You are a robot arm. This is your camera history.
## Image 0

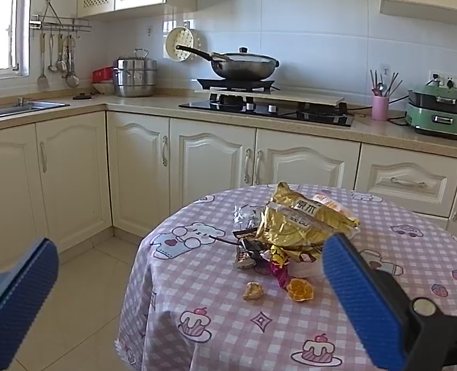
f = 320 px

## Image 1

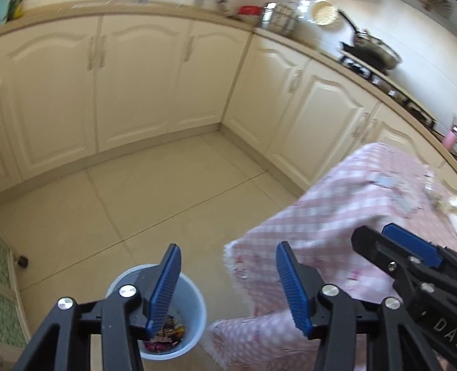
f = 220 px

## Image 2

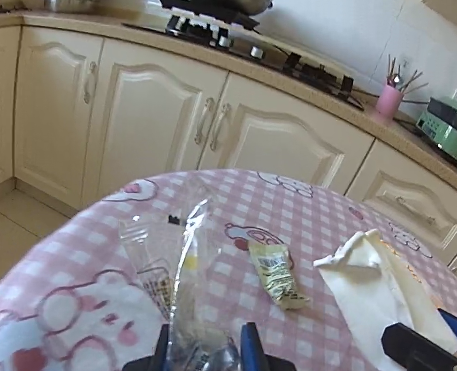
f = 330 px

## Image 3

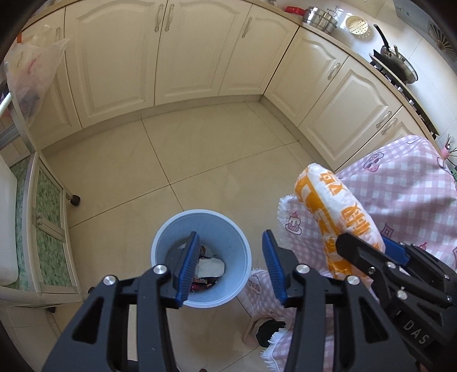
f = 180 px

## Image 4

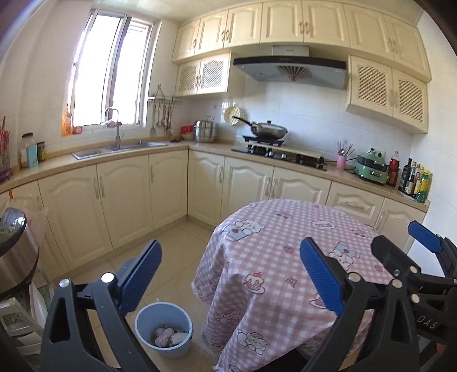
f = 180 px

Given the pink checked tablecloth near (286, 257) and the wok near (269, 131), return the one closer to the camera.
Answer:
the pink checked tablecloth
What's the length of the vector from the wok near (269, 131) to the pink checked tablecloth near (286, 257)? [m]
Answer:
About 1.18 m, straight-line.
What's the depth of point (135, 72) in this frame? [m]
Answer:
Somewhere near 1.42 m.
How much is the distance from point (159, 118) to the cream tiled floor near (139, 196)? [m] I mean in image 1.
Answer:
Roughly 0.44 m.
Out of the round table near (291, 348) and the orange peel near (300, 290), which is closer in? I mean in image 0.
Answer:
The round table is closest.
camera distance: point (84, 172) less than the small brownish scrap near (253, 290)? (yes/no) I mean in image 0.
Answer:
No
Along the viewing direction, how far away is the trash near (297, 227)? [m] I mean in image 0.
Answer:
0.40 m, roughly.
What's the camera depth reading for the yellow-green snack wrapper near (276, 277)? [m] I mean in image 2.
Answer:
Roughly 0.26 m.
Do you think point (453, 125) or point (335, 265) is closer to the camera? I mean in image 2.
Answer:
That's point (335, 265).
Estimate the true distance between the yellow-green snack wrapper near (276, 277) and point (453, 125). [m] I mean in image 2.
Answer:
0.91 m or so.
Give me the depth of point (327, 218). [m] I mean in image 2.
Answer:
Roughly 0.38 m from the viewpoint.
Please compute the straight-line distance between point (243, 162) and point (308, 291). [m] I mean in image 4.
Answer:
Just about 1.10 m.
